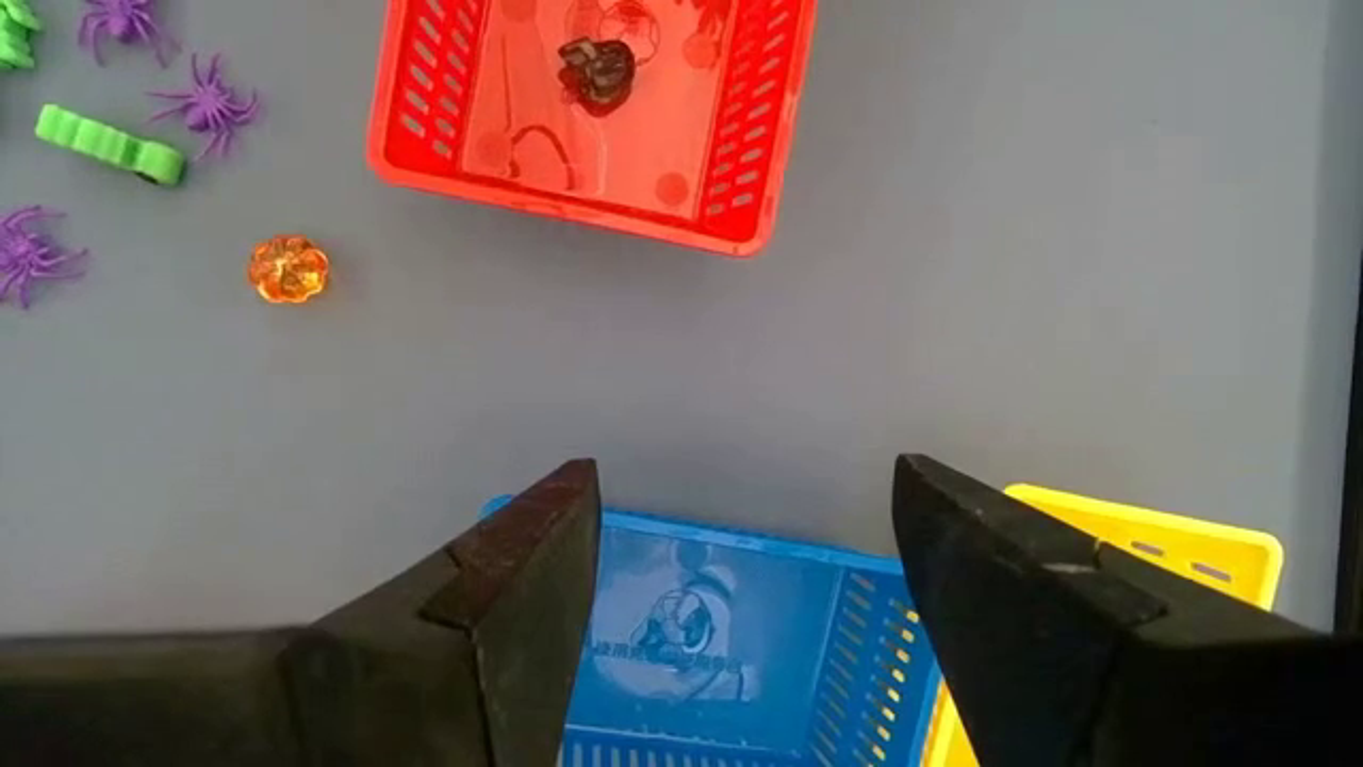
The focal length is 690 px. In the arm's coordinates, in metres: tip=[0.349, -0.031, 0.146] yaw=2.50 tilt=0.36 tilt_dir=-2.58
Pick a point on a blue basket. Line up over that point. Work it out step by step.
Blue basket: at (759, 663)
Going straight down, the gripper lands at: (653, 419)
Offset right in the image ≈ 0.042 m
Offset up in the image ≈ -0.097 m
Image right, in the arm's axes = (cos(yaw), sin(yaw)) = (cos(2.50), sin(2.50)) = (-0.801, 0.598)
Image up, in the arm's axes = (-sin(yaw), cos(yaw)) = (-0.598, -0.801)
Move = offset right × image right + offset up × image up = 0.042 × (-0.801, 0.598) + (-0.097) × (-0.598, -0.801) = (0.024, 0.103) m
Target = tip + move = (0.349, -0.031) + (0.024, 0.103) = (0.373, 0.072) m
Length of the move = √(0.024² + 0.103²) = 0.106 m
Lined up to begin with (within 0.02 m)? 0.106 ≥ 0.02, so no
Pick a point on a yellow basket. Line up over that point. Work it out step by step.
Yellow basket: at (1223, 555)
Going straight down, the gripper lands at: (653, 419)
Offset right in the image ≈ 0.207 m
Offset up in the image ≈ -0.049 m
Image right, in the arm's axes = (cos(yaw), sin(yaw)) = (cos(2.50), sin(2.50)) = (-0.801, 0.598)
Image up, in the arm's axes = (-sin(yaw), cos(yaw)) = (-0.598, -0.801)
Move = offset right × image right + offset up × image up = 0.207 × (-0.801, 0.598) + (-0.049) × (-0.598, -0.801) = (-0.137, 0.163) m
Target = tip + move = (0.349, -0.031) + (-0.137, 0.163) = (0.212, 0.132) m
Length of the move = √((-0.137)² + 0.163²) = 0.213 m
Lined up to begin with (within 0.02 m)? 0.213 ≥ 0.02, so no
